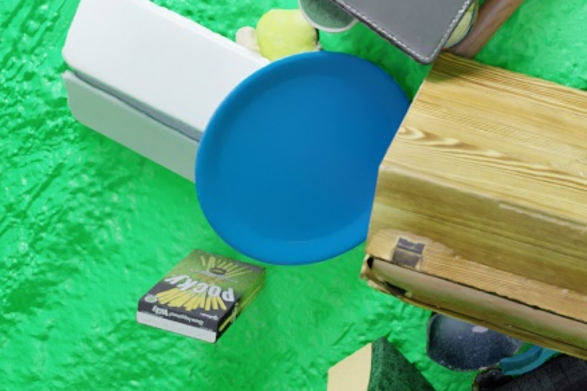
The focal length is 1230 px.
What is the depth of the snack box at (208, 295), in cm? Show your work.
Opposite edges: (137, 320), (264, 271)
True size ~ 13.8 cm
Size in the image = sqrt((264 - 137)**2 + (320 - 271)**2) = 136 px
Depth = focal length * true size / size in the image = 1230 * 13.8 / 136 = 124.8 cm
